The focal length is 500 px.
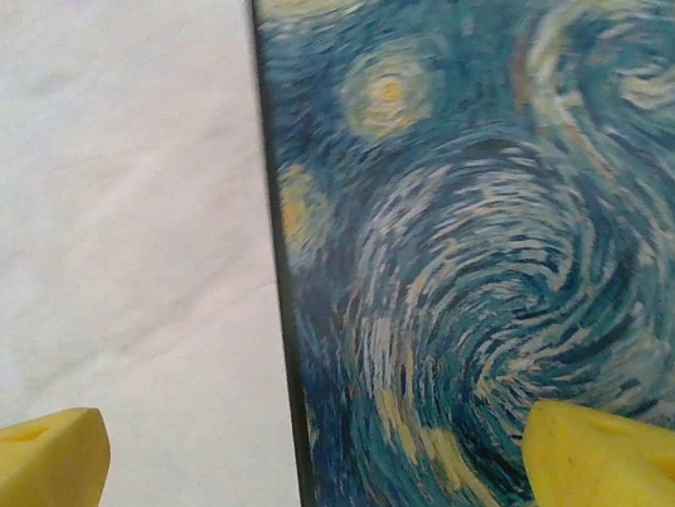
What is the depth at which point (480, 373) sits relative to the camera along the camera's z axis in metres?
0.176

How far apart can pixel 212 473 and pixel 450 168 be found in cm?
16.6

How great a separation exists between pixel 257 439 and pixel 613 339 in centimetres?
14.2

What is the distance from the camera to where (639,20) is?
16.2cm

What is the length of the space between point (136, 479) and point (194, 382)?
60 mm

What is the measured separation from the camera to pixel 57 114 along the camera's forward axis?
26.1 cm

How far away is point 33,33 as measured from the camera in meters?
0.270

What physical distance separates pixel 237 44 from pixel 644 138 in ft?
0.544

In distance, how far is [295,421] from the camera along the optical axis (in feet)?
0.675

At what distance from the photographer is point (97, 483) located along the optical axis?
0.296 feet

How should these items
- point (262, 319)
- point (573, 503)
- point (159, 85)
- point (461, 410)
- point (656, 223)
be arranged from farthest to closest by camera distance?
point (159, 85) → point (262, 319) → point (461, 410) → point (656, 223) → point (573, 503)

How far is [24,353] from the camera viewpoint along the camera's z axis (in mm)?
263

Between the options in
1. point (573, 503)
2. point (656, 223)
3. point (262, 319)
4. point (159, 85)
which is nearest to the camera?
point (573, 503)

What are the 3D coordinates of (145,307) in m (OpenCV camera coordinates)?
(-0.093, 0.026, 0.235)

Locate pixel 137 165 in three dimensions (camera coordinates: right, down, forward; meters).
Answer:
(-0.100, -0.044, 0.240)

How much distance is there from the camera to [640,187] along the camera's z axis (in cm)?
15.9

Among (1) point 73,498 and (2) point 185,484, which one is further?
(2) point 185,484

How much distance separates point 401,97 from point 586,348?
0.109 meters

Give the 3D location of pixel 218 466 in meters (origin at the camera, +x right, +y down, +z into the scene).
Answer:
(-0.053, 0.094, 0.218)

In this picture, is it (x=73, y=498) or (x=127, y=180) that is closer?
(x=73, y=498)

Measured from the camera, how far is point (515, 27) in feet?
0.576

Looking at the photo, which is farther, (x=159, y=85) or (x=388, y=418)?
(x=159, y=85)
